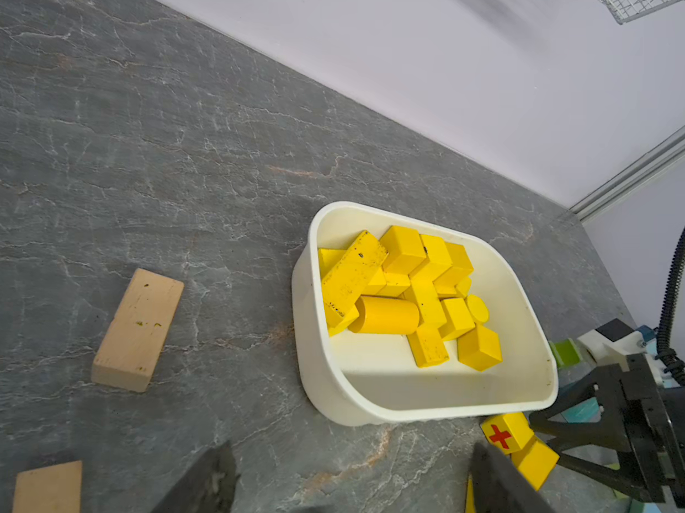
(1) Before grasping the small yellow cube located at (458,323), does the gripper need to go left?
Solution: nope
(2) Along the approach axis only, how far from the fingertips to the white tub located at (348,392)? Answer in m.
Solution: 0.099 meters
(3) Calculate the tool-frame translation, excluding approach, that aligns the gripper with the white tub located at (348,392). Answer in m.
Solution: 0.003 meters to the right, 0.077 meters down
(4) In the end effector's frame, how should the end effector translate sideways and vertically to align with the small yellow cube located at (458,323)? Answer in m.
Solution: 0.110 meters to the right, 0.126 meters down
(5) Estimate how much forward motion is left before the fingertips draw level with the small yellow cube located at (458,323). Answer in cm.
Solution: 23.0 centimeters
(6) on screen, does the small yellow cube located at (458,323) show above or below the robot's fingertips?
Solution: above
